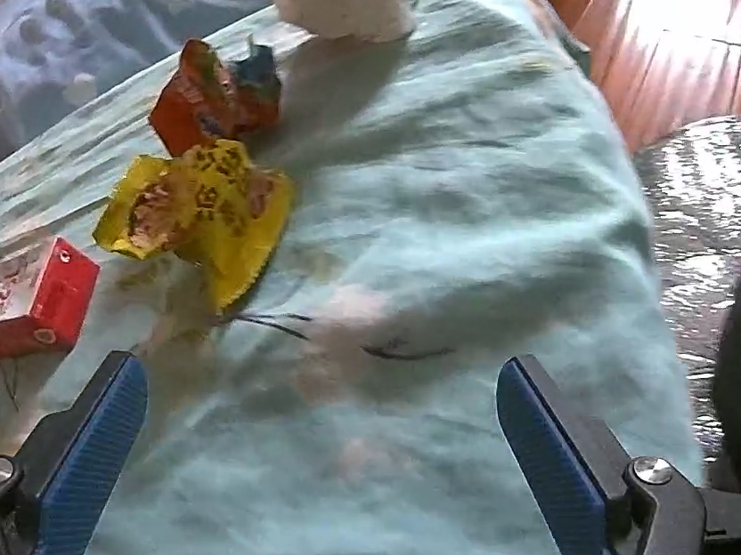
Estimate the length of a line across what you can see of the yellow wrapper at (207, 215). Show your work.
True size: about 6.7 cm
Opposite edges: (127, 171), (272, 251)
Size in the image = sqrt((272 - 127)^2 + (251 - 171)^2) = 166 px
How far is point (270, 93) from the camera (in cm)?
25.3
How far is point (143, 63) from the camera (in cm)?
54.6
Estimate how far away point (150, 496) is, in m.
0.168
